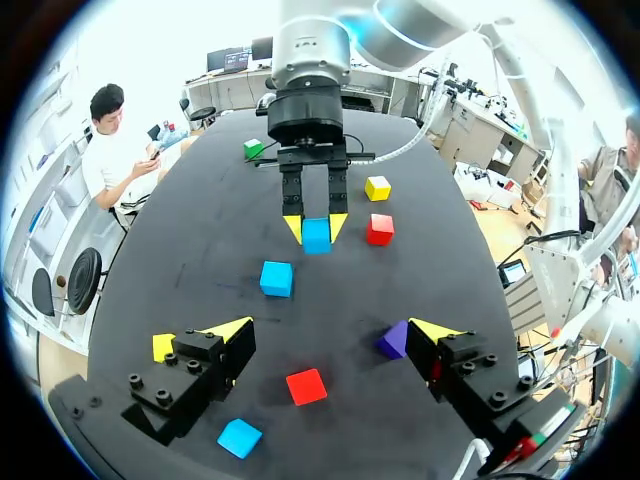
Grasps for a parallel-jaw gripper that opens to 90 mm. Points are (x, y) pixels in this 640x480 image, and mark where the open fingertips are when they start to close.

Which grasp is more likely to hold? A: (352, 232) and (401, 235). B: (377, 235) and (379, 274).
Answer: A

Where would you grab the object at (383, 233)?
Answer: [[359, 231], [395, 236]]

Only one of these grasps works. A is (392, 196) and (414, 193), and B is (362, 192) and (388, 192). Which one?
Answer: B

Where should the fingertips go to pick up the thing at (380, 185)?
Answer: [[365, 200], [392, 194]]

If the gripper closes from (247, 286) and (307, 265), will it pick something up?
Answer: Yes

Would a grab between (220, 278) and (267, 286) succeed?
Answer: No

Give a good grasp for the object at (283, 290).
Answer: [[257, 280], [301, 285]]

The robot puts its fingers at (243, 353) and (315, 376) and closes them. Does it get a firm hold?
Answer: No

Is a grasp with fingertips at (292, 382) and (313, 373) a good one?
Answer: No

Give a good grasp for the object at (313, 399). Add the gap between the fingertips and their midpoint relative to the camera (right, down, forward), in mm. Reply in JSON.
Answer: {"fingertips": [[282, 392], [332, 377]], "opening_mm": 52, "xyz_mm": [-22, 140, 174]}

